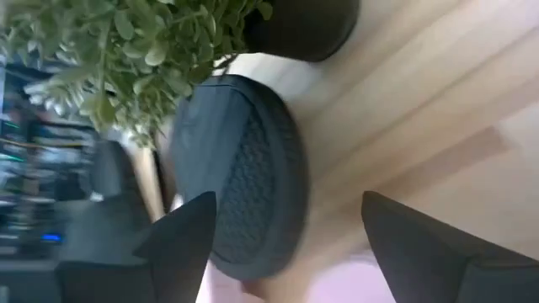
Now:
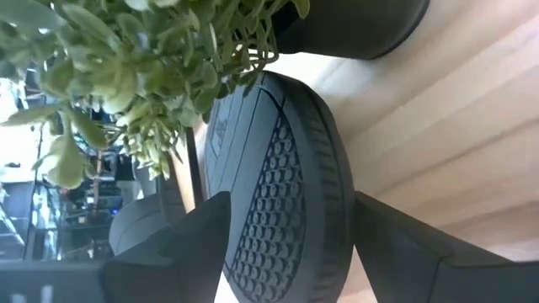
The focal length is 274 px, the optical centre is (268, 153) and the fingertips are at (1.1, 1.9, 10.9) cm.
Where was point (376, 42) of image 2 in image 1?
[319, 47]
